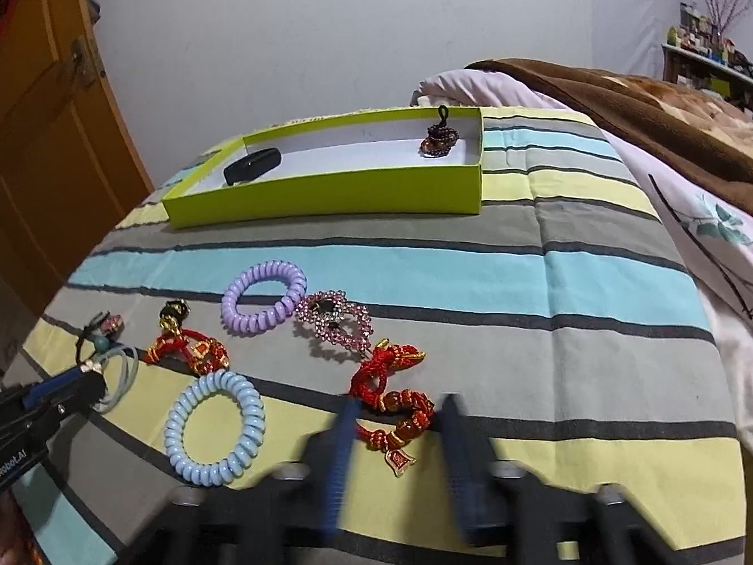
Distance, the pink beaded hair clip at <324, 310> to the striped cloth at <554, 308>? In centimetres, please.
Answer: 10.9
How wide should I open the fingers to get around the pink beaded hair clip at <324, 310>? In centimetres, please.
Answer: 2.5
